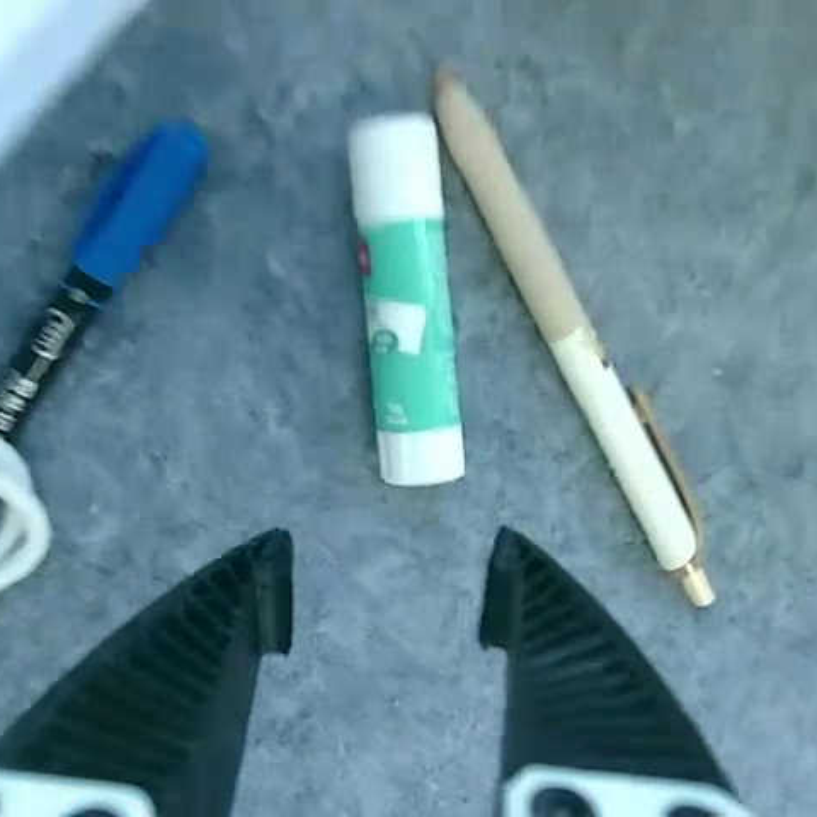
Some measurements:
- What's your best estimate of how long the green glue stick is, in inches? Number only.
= 3.2
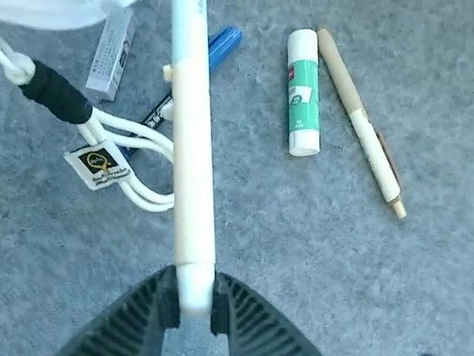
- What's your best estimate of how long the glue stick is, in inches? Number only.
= 3.3
